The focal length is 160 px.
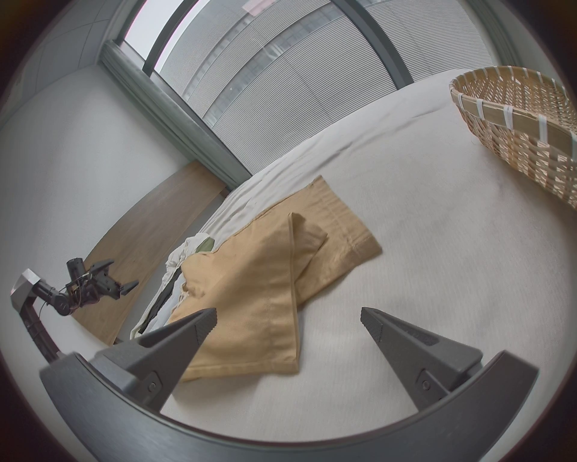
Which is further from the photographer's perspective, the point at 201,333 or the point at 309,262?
the point at 309,262

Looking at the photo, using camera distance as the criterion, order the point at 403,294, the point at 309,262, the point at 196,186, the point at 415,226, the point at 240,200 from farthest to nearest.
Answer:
the point at 196,186, the point at 240,200, the point at 309,262, the point at 415,226, the point at 403,294

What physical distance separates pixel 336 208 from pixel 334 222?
31 mm

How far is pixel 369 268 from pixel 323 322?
0.201 ft

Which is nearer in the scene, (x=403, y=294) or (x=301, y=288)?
(x=403, y=294)

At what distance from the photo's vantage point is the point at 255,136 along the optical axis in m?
1.174

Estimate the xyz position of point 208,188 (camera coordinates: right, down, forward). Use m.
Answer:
(-0.704, -0.377, 1.255)

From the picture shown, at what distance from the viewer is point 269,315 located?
11.9cm

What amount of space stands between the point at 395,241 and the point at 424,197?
0.203ft

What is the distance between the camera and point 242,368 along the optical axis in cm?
10.8

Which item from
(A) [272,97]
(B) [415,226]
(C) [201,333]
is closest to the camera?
(C) [201,333]

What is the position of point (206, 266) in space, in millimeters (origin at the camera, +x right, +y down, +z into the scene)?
(-190, 81, 332)

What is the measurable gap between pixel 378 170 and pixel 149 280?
1.184 metres

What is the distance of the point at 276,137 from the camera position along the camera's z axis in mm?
1142

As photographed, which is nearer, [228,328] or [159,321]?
[228,328]

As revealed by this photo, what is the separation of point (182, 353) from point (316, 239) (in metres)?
0.157

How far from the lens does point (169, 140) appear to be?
111.0cm

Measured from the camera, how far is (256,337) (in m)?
0.112

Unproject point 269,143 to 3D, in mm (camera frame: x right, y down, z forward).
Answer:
(-152, -732, 1187)

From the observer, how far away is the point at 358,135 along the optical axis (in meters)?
0.364

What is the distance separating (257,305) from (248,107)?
1.392 meters

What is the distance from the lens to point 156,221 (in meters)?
0.862

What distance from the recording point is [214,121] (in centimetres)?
114.1
